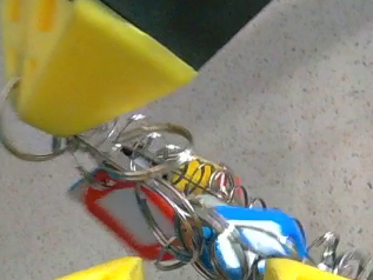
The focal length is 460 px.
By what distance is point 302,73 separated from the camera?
1.320 ft

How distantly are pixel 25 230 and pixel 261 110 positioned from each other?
30.2 cm

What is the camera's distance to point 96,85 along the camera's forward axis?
10.2 centimetres

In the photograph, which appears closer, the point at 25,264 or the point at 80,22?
the point at 80,22

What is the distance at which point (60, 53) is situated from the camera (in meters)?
0.094

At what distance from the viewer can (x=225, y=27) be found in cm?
10.8

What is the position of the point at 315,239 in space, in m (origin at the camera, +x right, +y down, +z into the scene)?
(0.095, 0.073, 0.338)

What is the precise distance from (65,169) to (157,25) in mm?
455

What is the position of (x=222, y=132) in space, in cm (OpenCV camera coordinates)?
(3.4, -0.7, 42.5)

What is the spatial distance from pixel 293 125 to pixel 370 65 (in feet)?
0.262

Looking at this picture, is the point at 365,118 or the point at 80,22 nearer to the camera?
the point at 80,22

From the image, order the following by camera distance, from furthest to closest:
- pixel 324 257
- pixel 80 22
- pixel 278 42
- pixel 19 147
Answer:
pixel 19 147
pixel 278 42
pixel 324 257
pixel 80 22

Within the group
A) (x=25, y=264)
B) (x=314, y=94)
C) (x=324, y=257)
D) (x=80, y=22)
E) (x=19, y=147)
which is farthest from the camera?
(x=19, y=147)

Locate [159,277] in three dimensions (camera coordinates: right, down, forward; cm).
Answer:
(-2.3, 11.8, 40.1)

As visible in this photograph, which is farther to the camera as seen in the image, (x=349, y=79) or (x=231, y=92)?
(x=231, y=92)

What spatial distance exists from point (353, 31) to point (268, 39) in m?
0.082

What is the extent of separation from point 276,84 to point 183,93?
0.104 metres

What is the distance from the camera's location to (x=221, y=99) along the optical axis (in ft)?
1.450

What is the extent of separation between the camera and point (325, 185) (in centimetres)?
35.1

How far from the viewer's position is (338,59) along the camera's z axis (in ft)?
1.269

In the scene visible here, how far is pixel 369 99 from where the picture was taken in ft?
1.170

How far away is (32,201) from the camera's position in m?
0.538

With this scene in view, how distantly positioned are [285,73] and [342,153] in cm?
9.8
